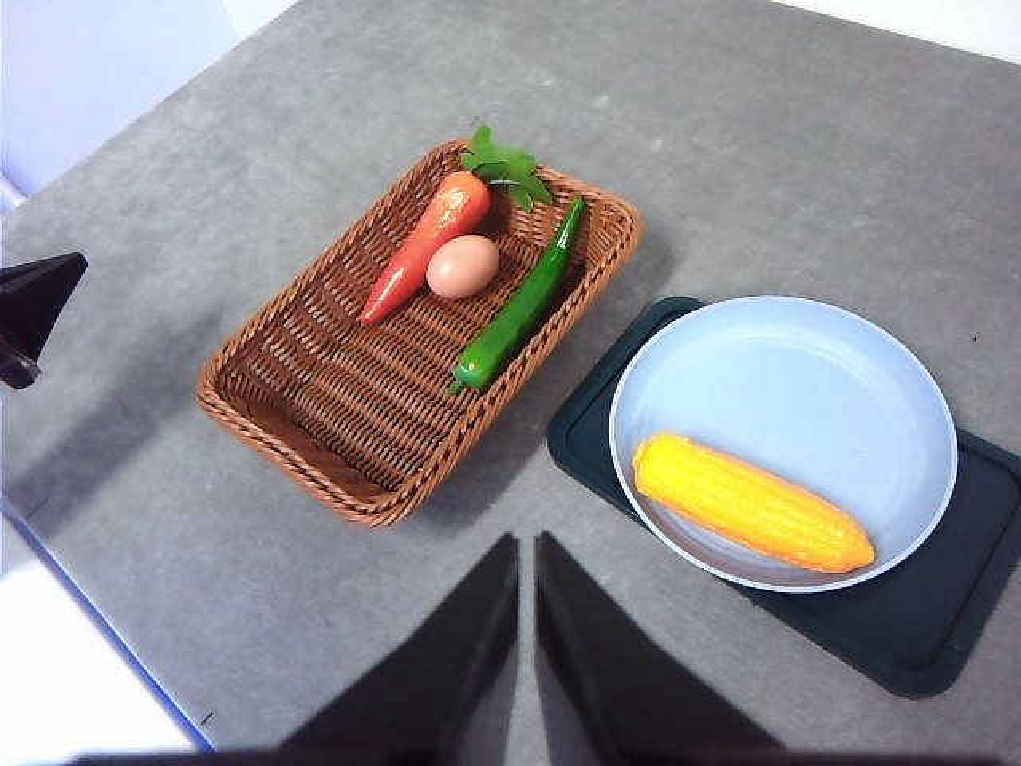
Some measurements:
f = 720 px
> Which way does the long green pepper at (519, 310) slide in the picture if it's pulled away from the corn at (753, 501), left or right?
(a) right
(b) left
b
> After the small pinkish egg at (461, 267) and the corn at (753, 501) trade places, the small pinkish egg at (461, 267) ends up on which side of where it started in the image, right or left?
(a) right
(b) left
a
